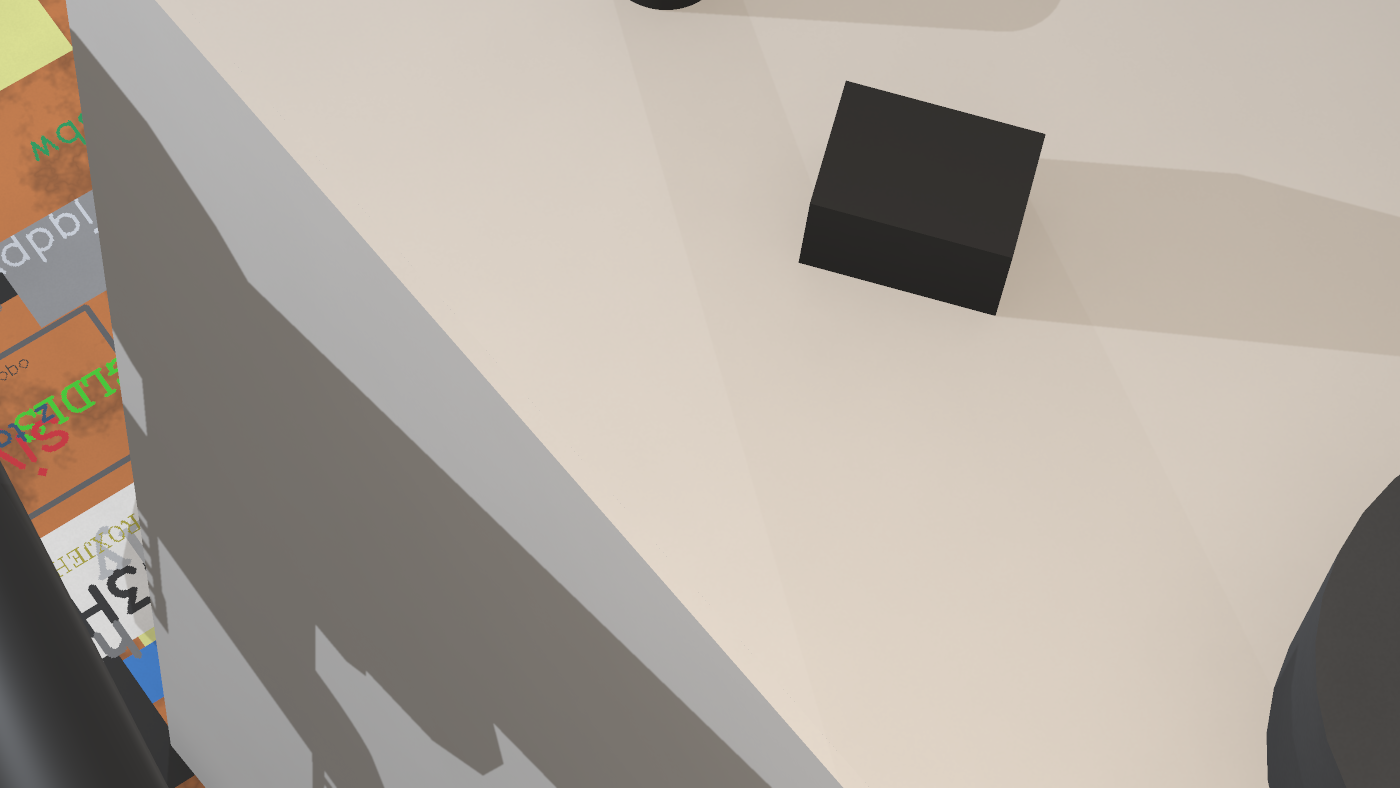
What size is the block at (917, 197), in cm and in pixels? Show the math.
Actual size ≈ 4.1 cm
Opposite edges: (820, 171), (1020, 225)
Size in the image = √((1020 - 820)² + (225 - 171)²) = 207 px
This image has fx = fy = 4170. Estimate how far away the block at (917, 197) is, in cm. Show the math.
Depth = focal length · actual size / size in the image = 4170 · 4.1 / 207 = 82.6 cm
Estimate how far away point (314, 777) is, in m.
1.20
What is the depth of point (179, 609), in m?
1.22
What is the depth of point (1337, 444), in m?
0.84
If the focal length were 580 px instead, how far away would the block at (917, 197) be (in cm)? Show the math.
Depth = focal length · actual size / size in the image = 580 · 4.1 / 207 = 11.5 cm
